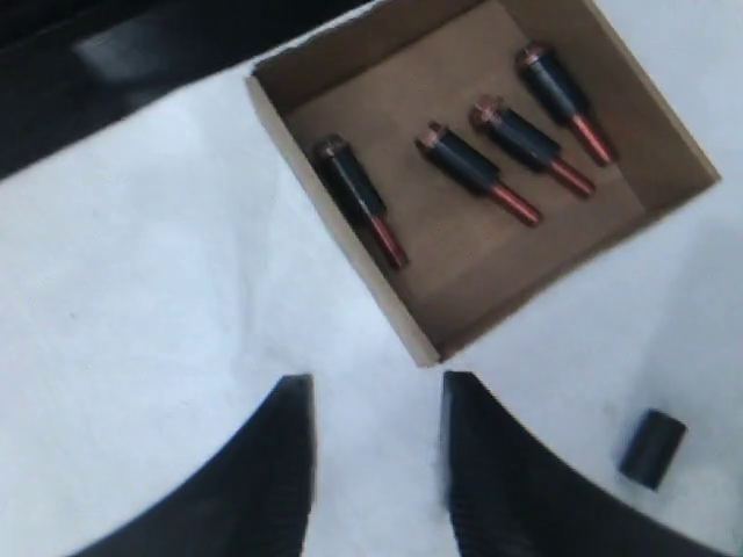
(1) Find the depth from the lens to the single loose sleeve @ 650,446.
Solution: 26.6 centimeters.
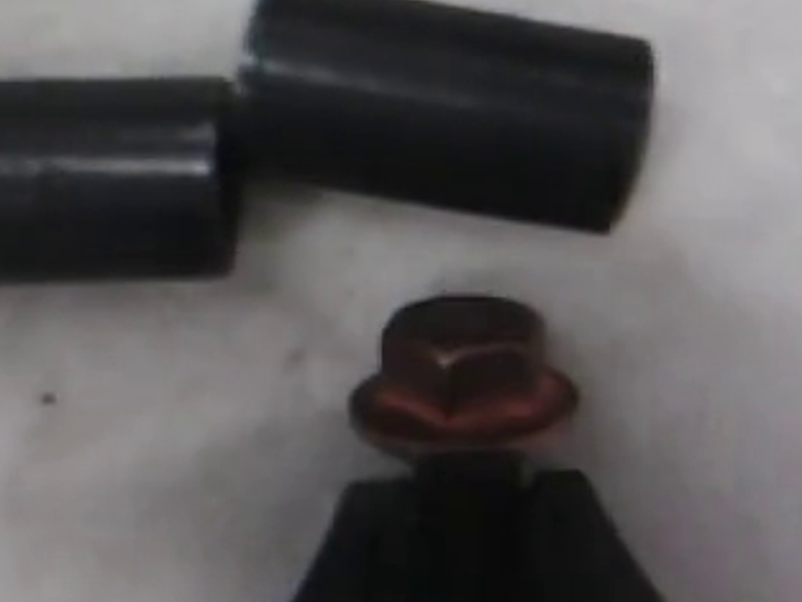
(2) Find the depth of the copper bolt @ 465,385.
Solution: 9.6 centimeters.
